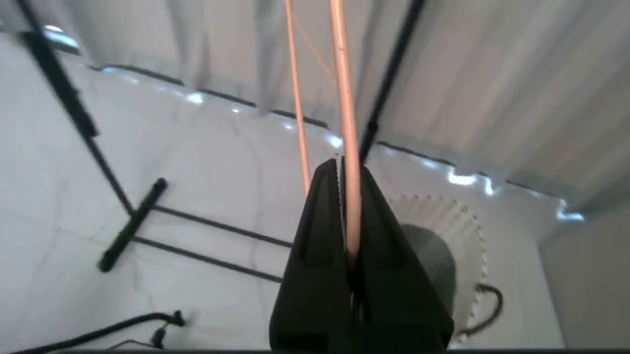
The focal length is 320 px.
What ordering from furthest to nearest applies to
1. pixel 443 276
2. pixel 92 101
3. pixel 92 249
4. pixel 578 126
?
pixel 92 101
pixel 578 126
pixel 92 249
pixel 443 276

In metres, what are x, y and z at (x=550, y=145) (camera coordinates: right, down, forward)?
(1.046, -0.148, 1.389)

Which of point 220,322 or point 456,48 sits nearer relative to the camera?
point 220,322

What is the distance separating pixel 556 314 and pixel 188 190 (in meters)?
1.55

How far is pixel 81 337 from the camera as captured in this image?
954 mm

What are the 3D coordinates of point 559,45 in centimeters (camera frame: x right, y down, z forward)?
(85.4, -46.1, 109.1)

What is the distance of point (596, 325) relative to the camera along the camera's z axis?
3.573ft

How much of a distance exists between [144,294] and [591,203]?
6.351 feet

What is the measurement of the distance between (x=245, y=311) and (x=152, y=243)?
428mm

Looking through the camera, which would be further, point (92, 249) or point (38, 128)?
point (38, 128)

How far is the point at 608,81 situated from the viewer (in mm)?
1110

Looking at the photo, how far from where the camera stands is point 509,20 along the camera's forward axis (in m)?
1.09

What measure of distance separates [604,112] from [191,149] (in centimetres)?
171.6

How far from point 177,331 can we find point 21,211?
0.77 meters

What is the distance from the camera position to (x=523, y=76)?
3.889 feet

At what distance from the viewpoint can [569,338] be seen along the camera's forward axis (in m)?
1.16

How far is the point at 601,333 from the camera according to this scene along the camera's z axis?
3.490ft

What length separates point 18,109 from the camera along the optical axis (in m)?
1.47

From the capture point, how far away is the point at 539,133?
1309 mm

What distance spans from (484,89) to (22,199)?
6.098ft

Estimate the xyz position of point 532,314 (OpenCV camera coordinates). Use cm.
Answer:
(84.5, 52.3, 121.8)

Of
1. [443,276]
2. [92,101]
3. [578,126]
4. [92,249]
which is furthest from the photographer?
[92,101]

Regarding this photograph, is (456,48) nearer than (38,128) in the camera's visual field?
Yes
